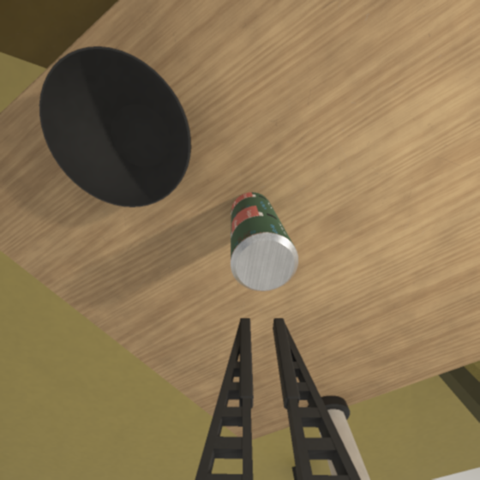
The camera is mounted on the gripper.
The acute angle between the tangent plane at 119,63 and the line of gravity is 20 deg.
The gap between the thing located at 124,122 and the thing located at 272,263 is 6.3cm.
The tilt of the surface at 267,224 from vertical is 0 deg.
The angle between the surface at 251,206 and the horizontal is 90 deg.
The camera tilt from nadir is 26 deg.
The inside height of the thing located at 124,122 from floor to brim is 5.5cm.
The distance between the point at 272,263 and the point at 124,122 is 21.9cm.
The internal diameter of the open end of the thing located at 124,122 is 12.3cm.
